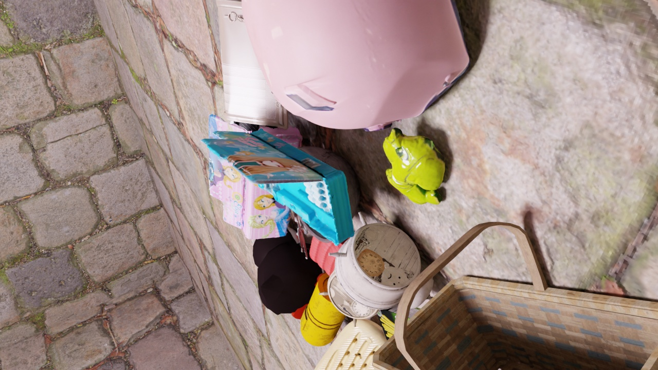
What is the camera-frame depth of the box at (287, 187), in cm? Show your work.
Edge pixels: (214, 131), (351, 236)
Real size parallel to the image plane ≈ 22.3 cm
Apparent size = sqrt((351 - 214)^2 + (236 - 131)^2) = 173 px
Focal length ≈ 470 px
Depth = focal length * real size / apparent size = 470 * 22.3 / 173 = 60.6 cm
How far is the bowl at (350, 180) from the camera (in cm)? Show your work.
Edge pixels: (303, 145), (357, 213)
Real size parallel to the image plane ≈ 12.5 cm
Apparent size = sqrt((357 - 303)^2 + (213 - 145)^2) = 87 px
Depth = focal length * real size / apparent size = 470 * 12.5 / 87 = 67.5 cm
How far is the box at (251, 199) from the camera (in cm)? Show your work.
Edge pixels: (268, 127), (267, 238)
Real size parallel to the image plane ≈ 18.9 cm
Apparent size = sqrt((268 - 267)^2 + (238 - 127)^2) = 111 px
Depth = focal length * real size / apparent size = 470 * 18.9 / 111 = 80.0 cm
